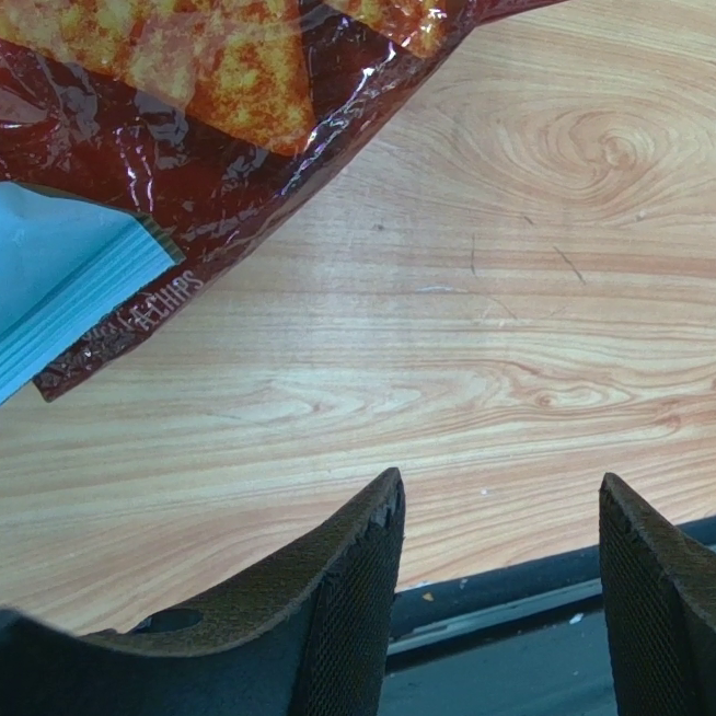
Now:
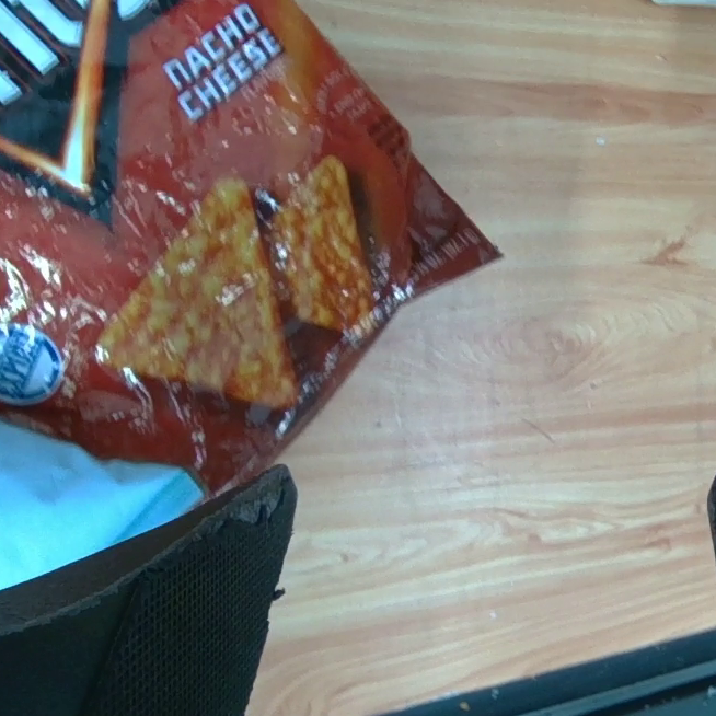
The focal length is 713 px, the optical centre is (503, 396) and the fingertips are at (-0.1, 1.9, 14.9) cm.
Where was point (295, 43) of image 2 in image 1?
out of view
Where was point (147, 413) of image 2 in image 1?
[55, 128]
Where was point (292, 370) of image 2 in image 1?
[307, 94]
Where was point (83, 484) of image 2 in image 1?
out of view
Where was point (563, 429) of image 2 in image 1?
[598, 268]
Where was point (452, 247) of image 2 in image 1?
out of view
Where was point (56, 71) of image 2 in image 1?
out of view
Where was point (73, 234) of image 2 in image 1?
out of view
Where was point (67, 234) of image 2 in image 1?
out of view
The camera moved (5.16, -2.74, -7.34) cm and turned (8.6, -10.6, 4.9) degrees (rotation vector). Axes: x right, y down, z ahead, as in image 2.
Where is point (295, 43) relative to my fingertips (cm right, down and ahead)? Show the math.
Same point in image 1: out of view, so can't triangulate
Depth ≈ 22.3 cm
Right of the camera ≈ -6.6 cm
Down from the camera ≈ -11.2 cm
From the fingertips = (right, down, depth) - fingertips = (-6.6, -11.2, 22.3) - (-0.1, 1.9, 14.9) = (-6.5, -13.1, 7.4) cm
Between the fingers? no
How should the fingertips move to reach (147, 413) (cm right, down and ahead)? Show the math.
Same point in image 1: (55, 128)
Lens distortion: small
Without the rotation = (55, 128) rotated by (-8.6, 10.6, -4.9) degrees = (220, 291)
Parallax in y = 291 - 413 = -122 px
Pixels from centre = 291 - 396 = -105 px
Depth = (focal length × move down - pixels from centre × move ahead) / parallax = (713 × (-2.74) - (-105) × (-7.34)) / (-122) = (-1953.62 - 770.7) / (-122) = -2724.32 / (-122) = 22.3 cm
Right of the camera = (x - centre x) × depth / focal length = (147 - 503) × 22.3 / 713 = -11.1 cm
Down from the camera = (y - centre y) × depth / focal length = (413 - 396) × 22.3 / 713 = 0.5 cm
From the fingertips = (right, down, depth) - fingertips = (-11.1, 0.5, 22.3) - (-0.1, 1.9, 14.9) = (-11.0, -1.4, 7.4) cm
Between the fingers? no
